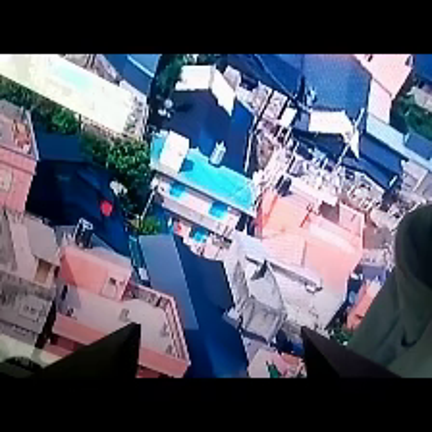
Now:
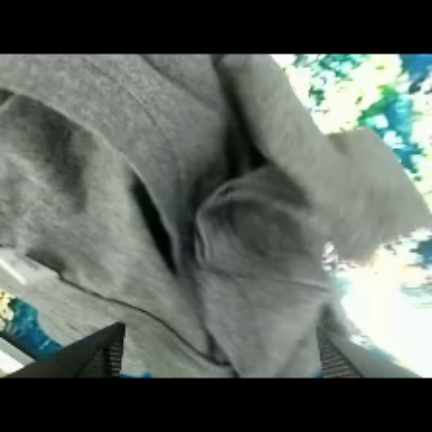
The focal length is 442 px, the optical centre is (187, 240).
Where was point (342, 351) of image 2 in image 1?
on the gripper
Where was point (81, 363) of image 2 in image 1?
on the gripper
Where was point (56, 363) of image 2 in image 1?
on the gripper
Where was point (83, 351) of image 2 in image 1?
on the gripper
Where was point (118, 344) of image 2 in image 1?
on the gripper
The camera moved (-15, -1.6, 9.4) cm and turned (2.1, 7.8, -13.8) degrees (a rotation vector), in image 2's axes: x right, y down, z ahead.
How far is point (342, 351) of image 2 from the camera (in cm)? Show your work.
In image 1: it moves with the camera, so can't triangulate
Estimated depth ~ 14.5 cm
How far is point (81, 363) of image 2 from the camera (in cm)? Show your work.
In image 1: it moves with the camera, so can't triangulate
Estimated depth ~ 11.5 cm
